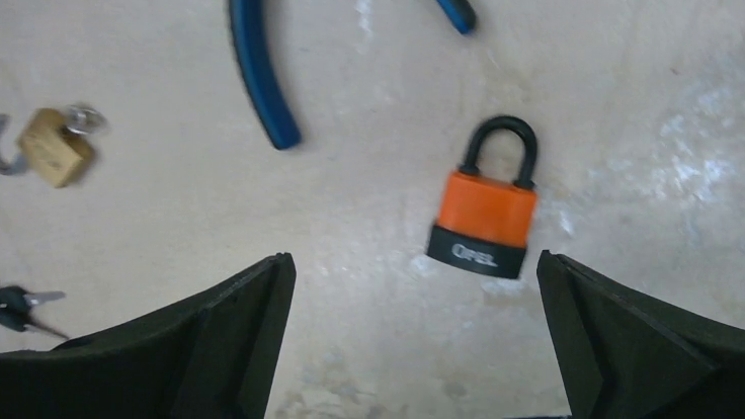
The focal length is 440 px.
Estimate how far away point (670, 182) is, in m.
0.20
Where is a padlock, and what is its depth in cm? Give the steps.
Location: (479, 236)
Endpoints: (470, 270), (517, 117)
Apparent size = √((517 − 470)² + (270 − 117)²) = 160 px
Real size ≈ 7.2 cm
Depth = focal length × real size ÷ apparent size = 440 × 7.2 ÷ 160 = 19.8 cm
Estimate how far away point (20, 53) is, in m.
0.25
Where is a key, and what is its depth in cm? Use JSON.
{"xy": [13, 298], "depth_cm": 30.0}
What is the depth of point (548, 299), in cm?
14.0
